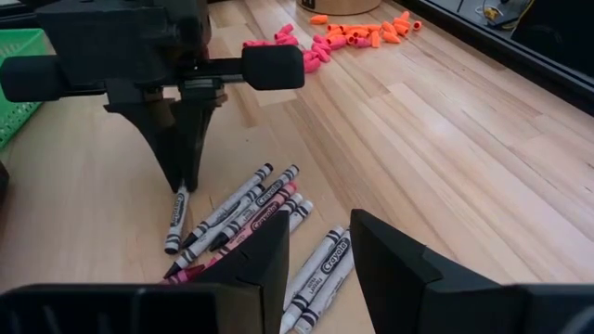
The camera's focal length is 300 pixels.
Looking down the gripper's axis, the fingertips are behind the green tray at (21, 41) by 24 centimeters.
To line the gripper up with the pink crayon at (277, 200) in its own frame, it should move 2 centimeters to the left and 5 centimeters down.
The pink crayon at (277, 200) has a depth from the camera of 23 centimeters.
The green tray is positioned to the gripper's left.
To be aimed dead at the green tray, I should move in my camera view up.
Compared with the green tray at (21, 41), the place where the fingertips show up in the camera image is lower.
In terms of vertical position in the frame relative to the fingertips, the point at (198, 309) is further down.
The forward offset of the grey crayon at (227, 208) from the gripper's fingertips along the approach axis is 10 centimeters.
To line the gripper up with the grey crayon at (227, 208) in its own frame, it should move 6 centimeters to the left and 5 centimeters down.
